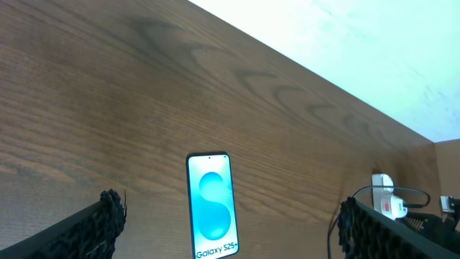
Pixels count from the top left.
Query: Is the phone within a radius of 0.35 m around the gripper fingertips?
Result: yes
